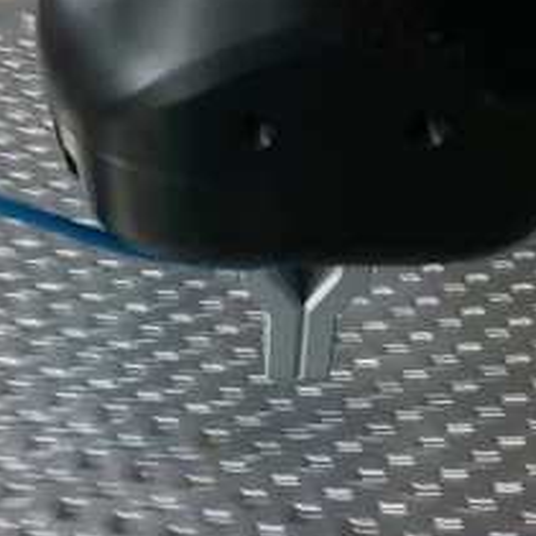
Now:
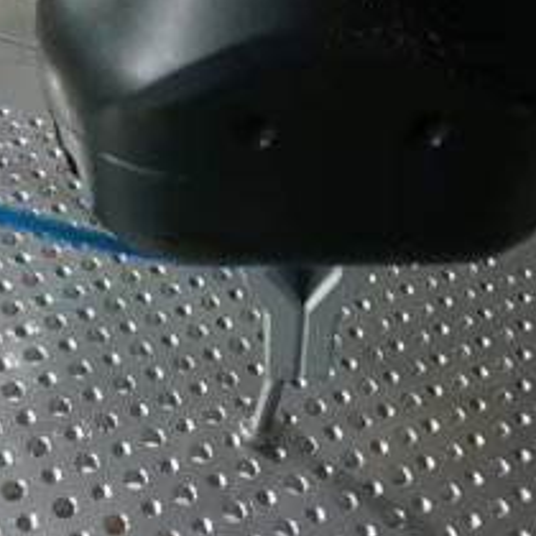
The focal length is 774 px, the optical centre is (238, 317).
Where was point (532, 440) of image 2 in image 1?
out of view
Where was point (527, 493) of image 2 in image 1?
out of view
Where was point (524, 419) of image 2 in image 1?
out of view
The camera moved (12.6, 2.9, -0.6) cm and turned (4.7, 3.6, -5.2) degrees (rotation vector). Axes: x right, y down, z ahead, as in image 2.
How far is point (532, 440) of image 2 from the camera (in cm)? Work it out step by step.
Match in image 1: out of view, so can't triangulate
Depth ~ 34.0 cm
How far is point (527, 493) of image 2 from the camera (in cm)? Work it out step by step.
Match in image 1: out of view, so can't triangulate
Depth ~ 32.1 cm
